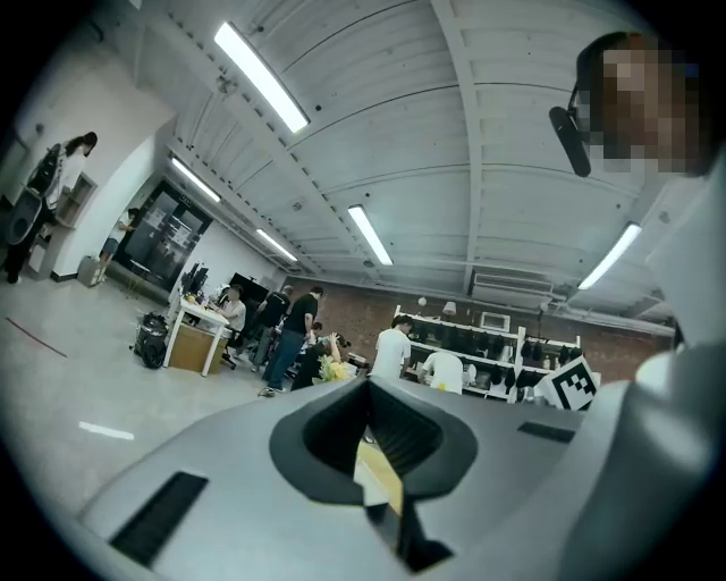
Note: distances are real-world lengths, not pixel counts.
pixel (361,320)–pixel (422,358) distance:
1.7 metres
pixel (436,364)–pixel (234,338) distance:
2.8 metres
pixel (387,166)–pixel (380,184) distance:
0.3 metres
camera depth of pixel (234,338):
2.2 metres
